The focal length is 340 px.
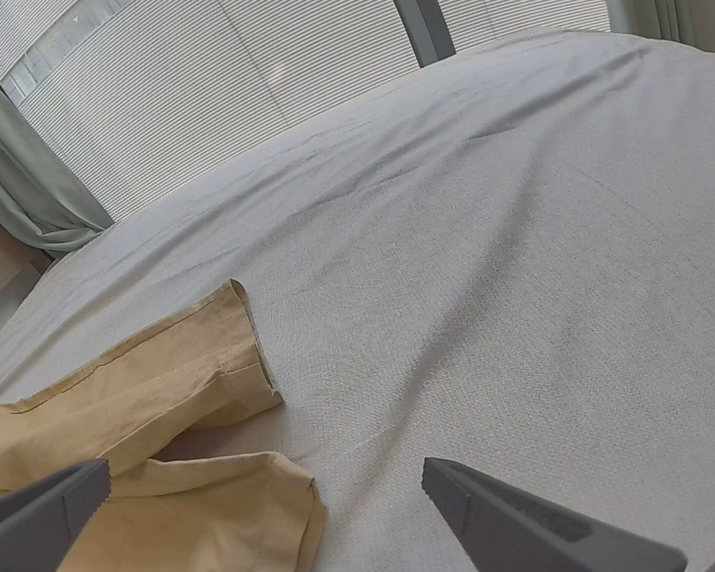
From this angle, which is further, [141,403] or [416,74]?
[416,74]

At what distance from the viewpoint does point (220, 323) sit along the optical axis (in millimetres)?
299

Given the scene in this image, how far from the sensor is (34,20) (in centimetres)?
61.6

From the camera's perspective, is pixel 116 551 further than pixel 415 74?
No

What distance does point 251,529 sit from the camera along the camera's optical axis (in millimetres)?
144

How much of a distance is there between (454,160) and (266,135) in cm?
90.1

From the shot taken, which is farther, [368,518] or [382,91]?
[382,91]

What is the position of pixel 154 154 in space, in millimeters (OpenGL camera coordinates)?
(-703, 488, -1021)

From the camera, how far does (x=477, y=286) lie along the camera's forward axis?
232 mm

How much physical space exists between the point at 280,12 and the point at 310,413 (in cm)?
117.5

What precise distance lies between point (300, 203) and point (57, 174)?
1069 mm

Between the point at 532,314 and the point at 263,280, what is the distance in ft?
0.784

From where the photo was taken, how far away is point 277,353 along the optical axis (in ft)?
0.810

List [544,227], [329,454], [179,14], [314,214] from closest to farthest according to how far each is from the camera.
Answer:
1. [329,454]
2. [544,227]
3. [314,214]
4. [179,14]

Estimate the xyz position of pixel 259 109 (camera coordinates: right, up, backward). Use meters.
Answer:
(-0.303, 0.602, -1.034)

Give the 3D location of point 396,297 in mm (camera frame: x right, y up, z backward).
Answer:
(29, -8, -251)

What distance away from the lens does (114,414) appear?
146 millimetres

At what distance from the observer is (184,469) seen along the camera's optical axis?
5.83 inches

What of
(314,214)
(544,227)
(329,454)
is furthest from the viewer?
(314,214)

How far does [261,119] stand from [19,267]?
1.043 meters

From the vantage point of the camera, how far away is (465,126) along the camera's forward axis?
17.65 inches

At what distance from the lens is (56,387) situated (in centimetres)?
30.9

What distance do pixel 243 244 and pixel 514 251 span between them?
1.020 feet
